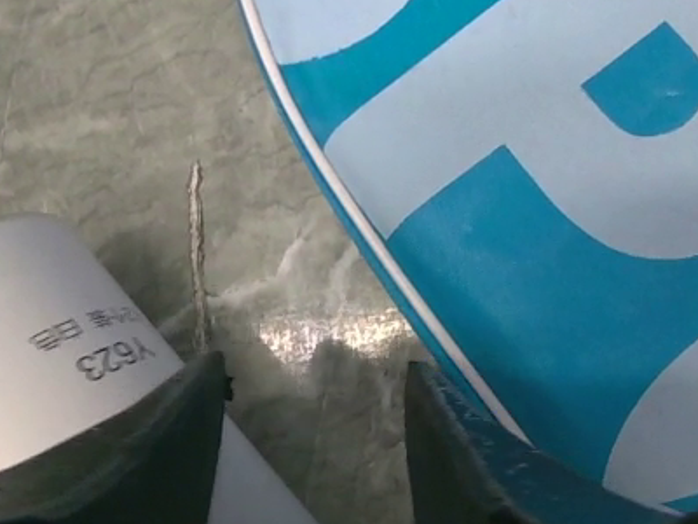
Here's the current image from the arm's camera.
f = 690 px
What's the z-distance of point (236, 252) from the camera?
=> Approximately 19.4 cm.
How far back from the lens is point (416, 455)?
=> It's about 13.2 cm away.
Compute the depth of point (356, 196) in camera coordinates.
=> Close to 16.4 cm.
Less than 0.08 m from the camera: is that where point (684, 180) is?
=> No.
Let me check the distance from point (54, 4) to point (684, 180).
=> About 18.8 cm apart.
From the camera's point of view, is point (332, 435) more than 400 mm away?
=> No.
